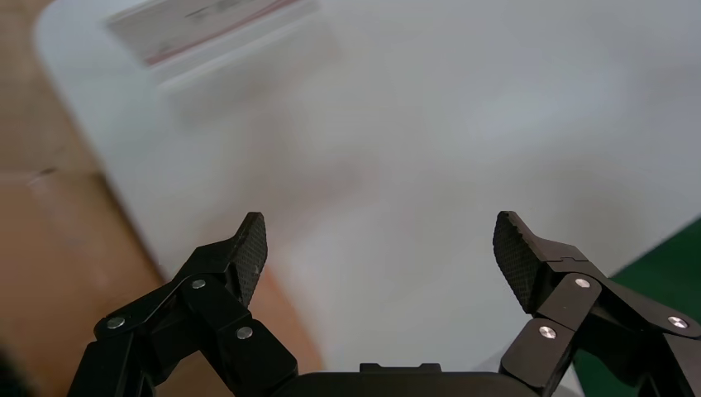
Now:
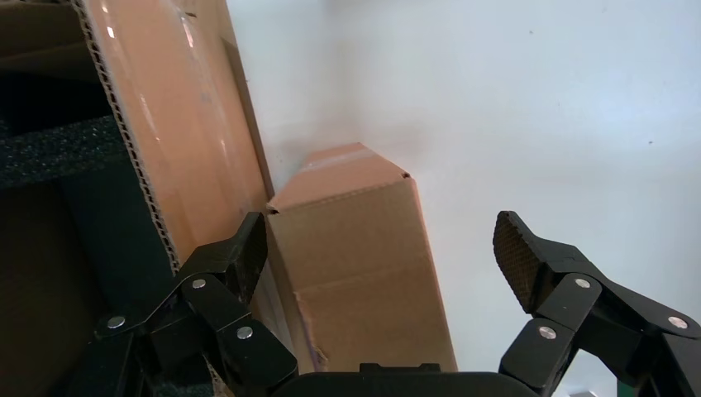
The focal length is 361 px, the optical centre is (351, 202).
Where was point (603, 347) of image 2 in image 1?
on the gripper
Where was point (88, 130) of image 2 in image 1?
out of view
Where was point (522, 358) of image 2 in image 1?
on the gripper
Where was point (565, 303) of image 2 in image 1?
on the gripper
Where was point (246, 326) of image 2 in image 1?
on the gripper
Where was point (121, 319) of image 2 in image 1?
on the gripper
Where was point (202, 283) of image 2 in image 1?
on the gripper
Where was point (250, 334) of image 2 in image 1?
on the gripper
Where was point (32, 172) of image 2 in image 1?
out of view
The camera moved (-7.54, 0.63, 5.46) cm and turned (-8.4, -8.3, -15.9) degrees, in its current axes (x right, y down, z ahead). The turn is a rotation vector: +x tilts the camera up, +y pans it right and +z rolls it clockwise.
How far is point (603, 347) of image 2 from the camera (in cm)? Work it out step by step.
In image 1: it moves with the camera, so can't triangulate
Estimated depth ≈ 9.9 cm
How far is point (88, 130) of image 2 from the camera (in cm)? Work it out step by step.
In image 1: out of view, so can't triangulate
Estimated depth ≈ 21.6 cm
